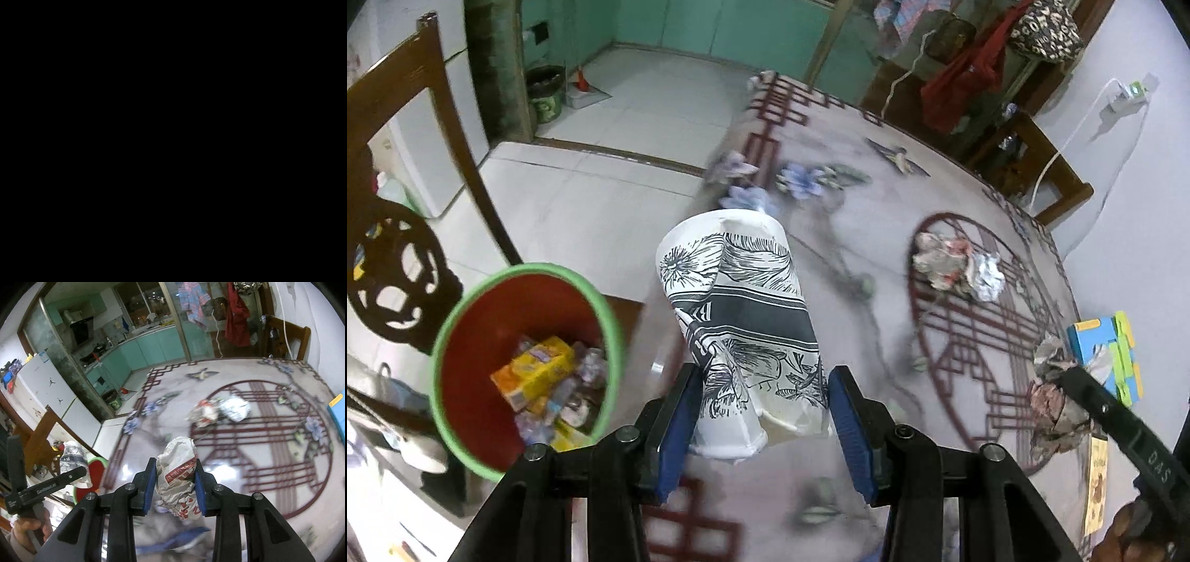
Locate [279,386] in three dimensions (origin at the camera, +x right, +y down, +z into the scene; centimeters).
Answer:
(37.0, -14.2, 33.8)

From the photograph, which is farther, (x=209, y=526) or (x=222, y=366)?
(x=222, y=366)

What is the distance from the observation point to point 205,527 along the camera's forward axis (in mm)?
190

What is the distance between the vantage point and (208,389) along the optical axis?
1.390ft

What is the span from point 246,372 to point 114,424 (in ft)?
5.637

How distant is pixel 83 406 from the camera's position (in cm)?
150.6

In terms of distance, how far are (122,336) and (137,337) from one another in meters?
0.781

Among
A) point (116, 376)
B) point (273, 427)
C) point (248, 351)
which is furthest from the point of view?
point (116, 376)

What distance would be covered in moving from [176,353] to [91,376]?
63.21 inches

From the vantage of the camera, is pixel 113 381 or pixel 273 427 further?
pixel 113 381

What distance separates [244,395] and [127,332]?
10.442 feet

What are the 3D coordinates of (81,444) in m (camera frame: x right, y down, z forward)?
(-0.494, 0.091, 0.593)

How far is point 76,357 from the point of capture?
1722 millimetres

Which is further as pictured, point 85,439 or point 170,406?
point 85,439

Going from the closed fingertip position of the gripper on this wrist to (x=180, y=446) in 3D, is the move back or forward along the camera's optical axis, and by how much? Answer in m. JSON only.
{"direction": "back", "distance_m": 0.021}

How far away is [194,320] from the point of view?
2.368 ft

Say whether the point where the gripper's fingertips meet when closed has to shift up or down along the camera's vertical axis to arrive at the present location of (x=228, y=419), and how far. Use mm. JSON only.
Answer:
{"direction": "up", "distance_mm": 59}

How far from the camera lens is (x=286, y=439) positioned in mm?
235

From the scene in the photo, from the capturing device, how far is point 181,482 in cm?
9.6

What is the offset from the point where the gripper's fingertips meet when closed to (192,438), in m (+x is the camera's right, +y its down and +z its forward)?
(0.047, -0.011, 0.197)

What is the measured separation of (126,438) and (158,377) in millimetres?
326

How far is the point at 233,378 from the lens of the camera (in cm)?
42.9

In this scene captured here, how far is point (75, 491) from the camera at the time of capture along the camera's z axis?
418 mm

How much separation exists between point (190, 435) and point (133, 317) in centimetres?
319.9

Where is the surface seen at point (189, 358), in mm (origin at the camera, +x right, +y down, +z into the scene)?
(140, -595, 1040)

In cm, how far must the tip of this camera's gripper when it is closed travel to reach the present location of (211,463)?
16.8

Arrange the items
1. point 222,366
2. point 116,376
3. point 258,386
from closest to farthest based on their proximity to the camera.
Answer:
point 258,386 < point 222,366 < point 116,376
